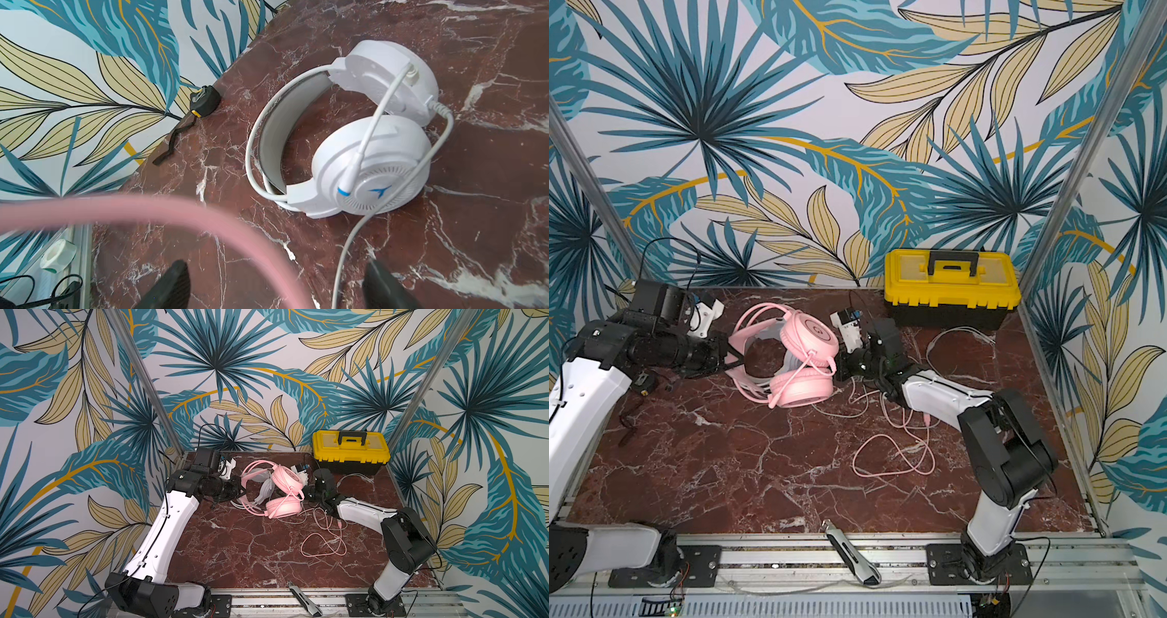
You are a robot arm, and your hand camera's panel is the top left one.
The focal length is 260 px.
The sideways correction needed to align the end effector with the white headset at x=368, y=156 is 2.8 inches to the right.
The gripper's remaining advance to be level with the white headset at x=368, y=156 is 3.6 inches.
